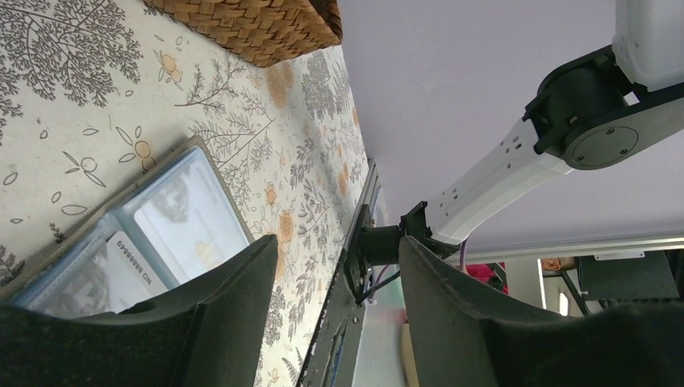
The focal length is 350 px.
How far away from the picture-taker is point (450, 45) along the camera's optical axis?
2.217 ft

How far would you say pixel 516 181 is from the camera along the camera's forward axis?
1.243 feet

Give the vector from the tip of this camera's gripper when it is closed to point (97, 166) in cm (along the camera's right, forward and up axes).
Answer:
(-10.7, 0.2, 3.2)

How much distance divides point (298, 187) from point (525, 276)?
3.586ft

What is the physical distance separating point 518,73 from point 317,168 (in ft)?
1.62

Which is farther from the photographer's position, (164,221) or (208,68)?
(208,68)

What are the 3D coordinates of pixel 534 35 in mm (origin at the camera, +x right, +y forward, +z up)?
(358, 644, 303)

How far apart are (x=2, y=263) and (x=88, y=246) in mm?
24

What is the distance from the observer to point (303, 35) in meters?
0.26

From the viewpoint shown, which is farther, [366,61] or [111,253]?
[366,61]

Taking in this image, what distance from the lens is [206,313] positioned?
0.235 feet

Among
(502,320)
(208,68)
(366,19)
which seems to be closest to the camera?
(502,320)

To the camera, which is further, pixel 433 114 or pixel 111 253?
pixel 433 114

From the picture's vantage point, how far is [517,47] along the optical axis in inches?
25.92

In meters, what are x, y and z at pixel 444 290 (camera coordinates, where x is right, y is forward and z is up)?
(0.025, 0.087, -0.023)

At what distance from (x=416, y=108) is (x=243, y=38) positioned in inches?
22.13

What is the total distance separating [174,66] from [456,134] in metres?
0.65

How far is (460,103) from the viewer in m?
0.72

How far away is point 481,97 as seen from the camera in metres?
0.71

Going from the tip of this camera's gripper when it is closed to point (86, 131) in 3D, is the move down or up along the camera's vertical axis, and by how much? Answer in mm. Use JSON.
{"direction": "up", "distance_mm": 47}

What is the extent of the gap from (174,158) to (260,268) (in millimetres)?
103

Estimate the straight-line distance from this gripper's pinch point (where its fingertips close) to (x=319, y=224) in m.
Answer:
0.27

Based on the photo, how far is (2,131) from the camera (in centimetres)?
11.9

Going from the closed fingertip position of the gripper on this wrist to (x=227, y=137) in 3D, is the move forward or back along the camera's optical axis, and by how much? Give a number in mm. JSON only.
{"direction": "forward", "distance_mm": 105}

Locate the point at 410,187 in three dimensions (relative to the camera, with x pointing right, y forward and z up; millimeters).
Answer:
(160, 840, 24)

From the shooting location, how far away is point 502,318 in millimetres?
64

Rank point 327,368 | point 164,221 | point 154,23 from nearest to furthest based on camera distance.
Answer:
point 164,221 < point 154,23 < point 327,368
